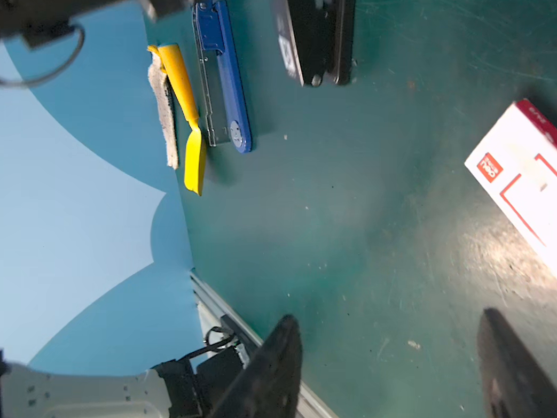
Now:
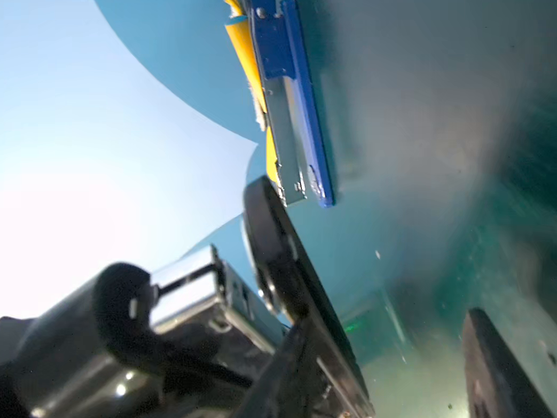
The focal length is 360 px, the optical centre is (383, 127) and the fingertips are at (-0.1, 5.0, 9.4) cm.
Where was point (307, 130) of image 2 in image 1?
[232, 84]
